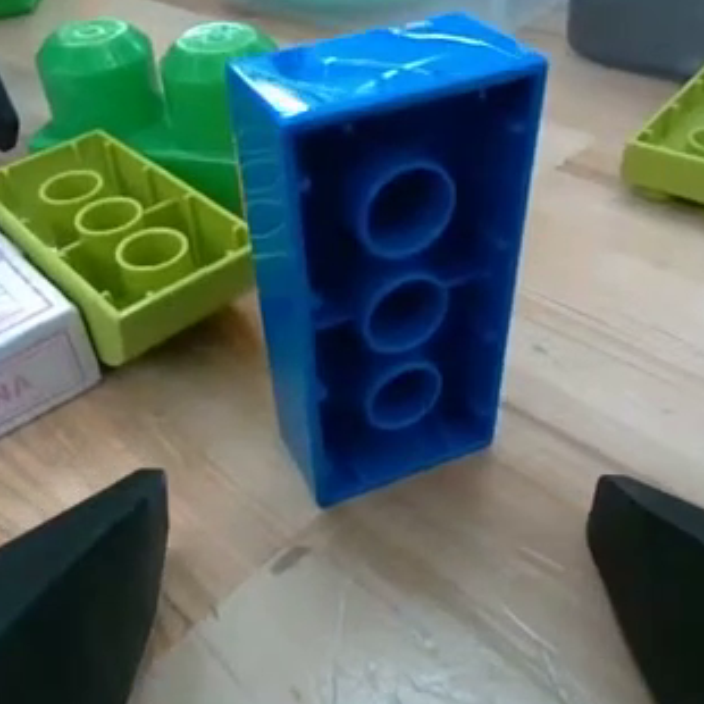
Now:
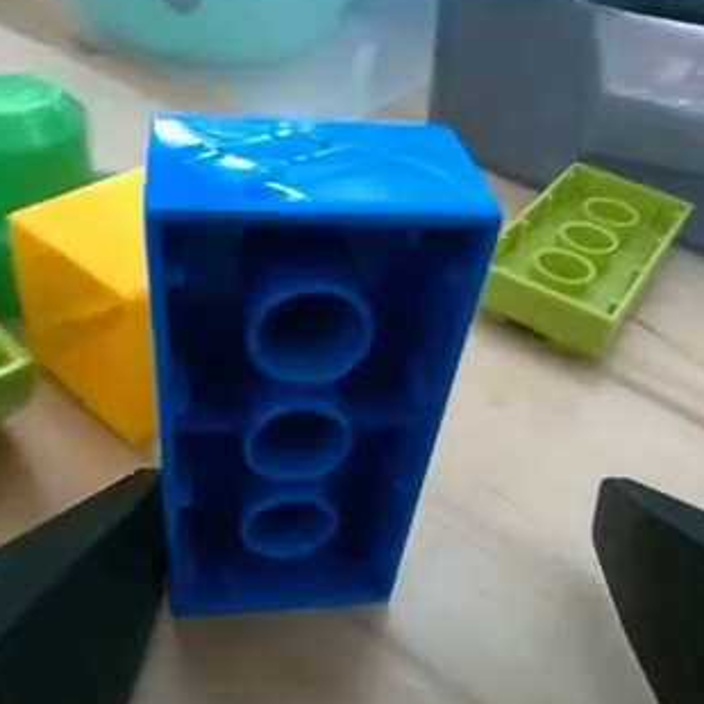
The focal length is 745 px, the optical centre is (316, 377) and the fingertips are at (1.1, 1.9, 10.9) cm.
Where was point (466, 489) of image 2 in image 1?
[635, 331]
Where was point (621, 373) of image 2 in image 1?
out of view
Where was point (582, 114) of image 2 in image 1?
out of view
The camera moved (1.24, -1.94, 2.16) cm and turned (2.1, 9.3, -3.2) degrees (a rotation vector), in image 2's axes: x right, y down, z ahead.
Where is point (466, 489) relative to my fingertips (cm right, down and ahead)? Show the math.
Same point in image 1: (635, 331)
Lens distortion: small
Without the rotation = (635, 331) rotated by (-2.1, -9.3, 3.2) degrees = (501, 374)
Parallax in y = 374 - 489 = -115 px
Pixels from centre = 374 - 377 = -3 px
Depth = (focal length * move down - pixels from centre * move ahead) / parallax = (745 * (-1.94) - (-3) * 2.16) / (-115) = (-1445.3 - (-6.48)) / (-115) = -1438.82 / (-115) = 12.5 cm
Right of the camera = (x - centre x) * depth / focal length = (466 - 316) * 12.5 / 745 = 2.5 cm
Down from the camera = (y - centre y) * depth / focal length = (489 - 377) * 12.5 / 745 = 1.9 cm
Offset = (right, down, depth) - fingertips = (2.5, 1.9, 12.5) - (1.1, 1.9, 10.9) = (1.4, 0.0, 1.6) cm
Between the fingers? maybe
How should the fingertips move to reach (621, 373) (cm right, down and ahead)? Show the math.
Same point in image 1: out of view, so can't triangulate
Depth ~ 15.5 cm
Right of the camera = (x - centre x) * depth / focal length = (621 - 316) * 15.5 / 745 = 6.3 cm
Down from the camera = (y - centre y) * depth / focal length = (373 - 377) * 15.5 / 745 = -0.1 cm
Offset = (right, down, depth) - fingertips = (6.3, -0.1, 15.5) - (1.1, 1.9, 10.9) = (5.2, -2.0, 4.6) cm
Between the fingers? no
